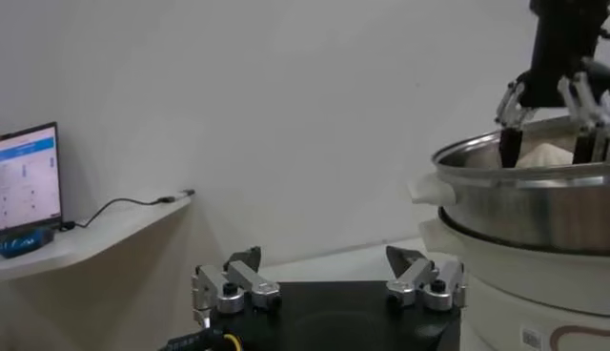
**How far back from the lens is pixel 580,92?
(1) 15 centimeters
(2) 28 centimeters**
2

**How far off is pixel 114,313 from whoever took this picture?
(1) 48 centimeters
(2) 83 centimeters**
2

**How far apart, point to point, are pixel 581,23 and pixel 589,335?
(1) 27 centimeters
(2) 96 centimeters
(3) 51 centimeters
(4) 14 centimeters**
1

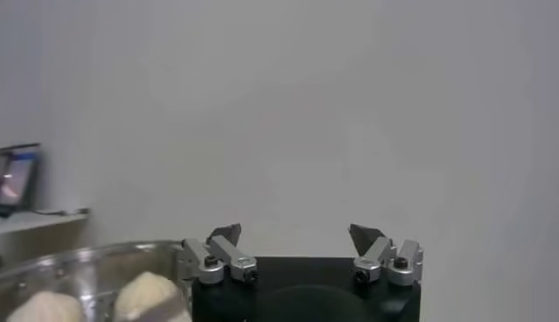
**How far back from the lens is pixel 183,223?
(1) 71 centimeters
(2) 110 centimeters
(3) 46 centimeters
(4) 30 centimeters**
1

**How far off is pixel 381,296 from whoever took this picture?
(1) 30 centimeters
(2) 14 centimeters**
2

**How far apart, point to point, are pixel 183,223 and pixel 328,287?
(1) 64 centimeters
(2) 32 centimeters**
1

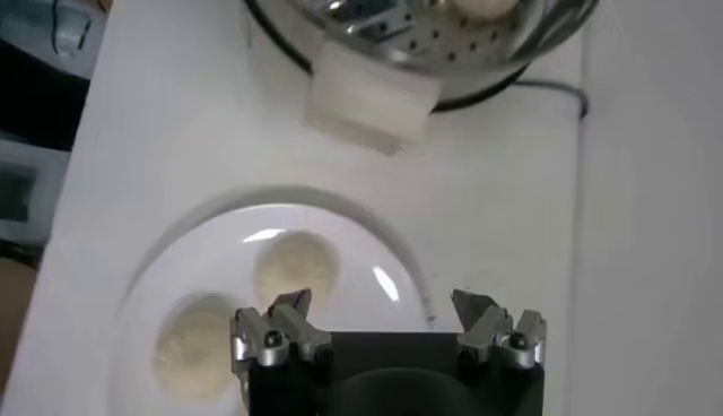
**How far back from the lens is pixel 401,395?
(1) 2 centimeters
(2) 13 centimeters
(3) 3 centimeters
(4) 6 centimeters**
2

**How far off is pixel 525,135 from whoever took this picture?
(1) 202 centimeters
(2) 100 centimeters
(3) 24 centimeters
(4) 49 centimeters**
4

**How far apart, point to point, are pixel 312,55 and pixel 313,25?
(1) 6 centimeters
(2) 14 centimeters
(3) 3 centimeters**
3

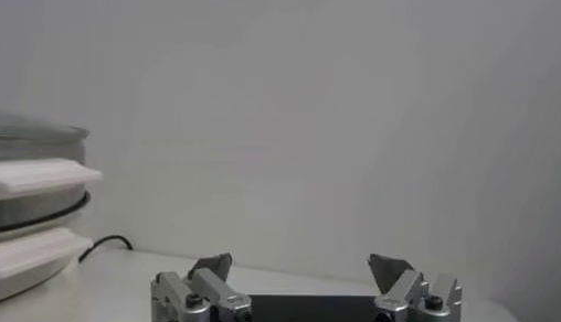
**How far back from the lens is pixel 363,159?
(1) 100 centimeters
(2) 55 centimeters
(3) 182 centimeters
(4) 329 centimeters**
2

**How far off is pixel 542,196 from whoever took this picture?
(1) 35 centimeters
(2) 51 centimeters**
2

**How far apart, point to point, are pixel 363,159 and pixel 120,151?
(1) 41 centimeters
(2) 19 centimeters
(3) 196 centimeters
(4) 90 centimeters**
1

